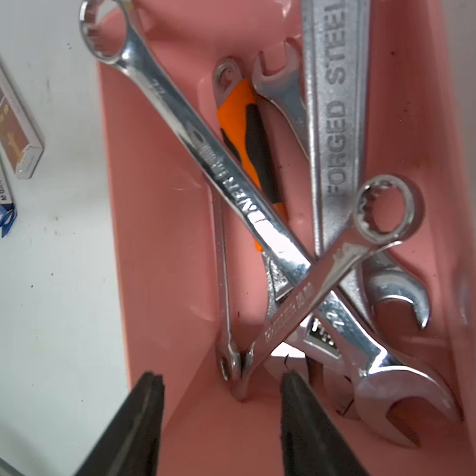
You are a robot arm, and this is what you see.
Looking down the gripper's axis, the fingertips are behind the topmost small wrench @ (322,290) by 4.6 centimetres.
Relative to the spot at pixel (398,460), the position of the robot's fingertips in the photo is higher.
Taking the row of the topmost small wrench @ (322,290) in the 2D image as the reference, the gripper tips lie below it.
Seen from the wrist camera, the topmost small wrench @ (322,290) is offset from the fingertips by 4.7 centimetres right.
